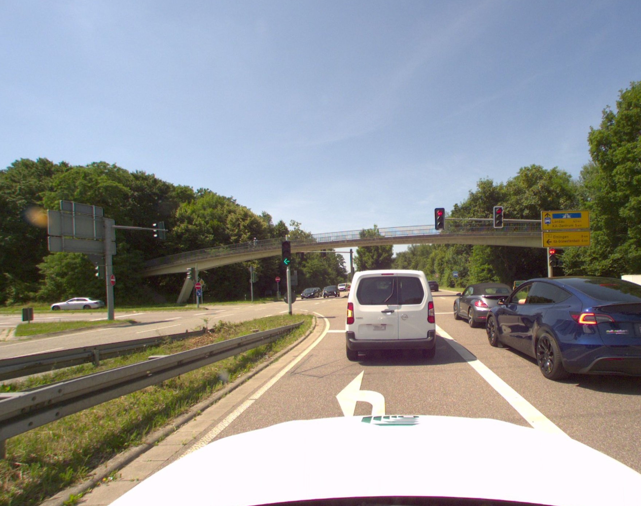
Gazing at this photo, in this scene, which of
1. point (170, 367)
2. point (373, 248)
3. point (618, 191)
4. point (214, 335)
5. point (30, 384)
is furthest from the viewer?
point (373, 248)

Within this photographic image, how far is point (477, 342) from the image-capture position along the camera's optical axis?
8.10 metres

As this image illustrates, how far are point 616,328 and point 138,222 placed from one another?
196 ft

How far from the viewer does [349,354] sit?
22.7 feet

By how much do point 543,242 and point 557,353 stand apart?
18861 mm

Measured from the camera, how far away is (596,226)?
2275 cm

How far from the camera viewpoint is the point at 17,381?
649 cm

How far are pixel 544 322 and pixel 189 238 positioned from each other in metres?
55.3

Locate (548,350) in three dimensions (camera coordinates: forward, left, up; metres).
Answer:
(4.87, -3.55, -1.49)

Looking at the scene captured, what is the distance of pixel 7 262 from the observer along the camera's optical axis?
5426cm

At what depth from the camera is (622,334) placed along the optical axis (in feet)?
13.0

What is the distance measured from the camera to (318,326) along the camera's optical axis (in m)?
13.1

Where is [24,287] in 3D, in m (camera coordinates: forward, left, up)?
(52.60, 36.58, -4.74)

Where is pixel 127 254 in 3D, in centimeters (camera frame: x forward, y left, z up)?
(5260, 2469, -49)

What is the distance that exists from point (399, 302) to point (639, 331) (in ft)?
12.3

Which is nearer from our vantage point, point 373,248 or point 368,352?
point 368,352

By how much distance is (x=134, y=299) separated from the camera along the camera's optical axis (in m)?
49.6

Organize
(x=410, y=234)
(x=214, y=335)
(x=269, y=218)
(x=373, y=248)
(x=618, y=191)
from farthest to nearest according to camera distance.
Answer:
(x=269, y=218), (x=373, y=248), (x=410, y=234), (x=618, y=191), (x=214, y=335)

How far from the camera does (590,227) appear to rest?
2293 centimetres

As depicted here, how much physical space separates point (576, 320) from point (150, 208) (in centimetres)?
5942

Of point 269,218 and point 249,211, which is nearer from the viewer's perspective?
point 249,211

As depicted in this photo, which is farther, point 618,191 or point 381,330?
point 618,191

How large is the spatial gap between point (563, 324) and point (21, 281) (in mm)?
66497
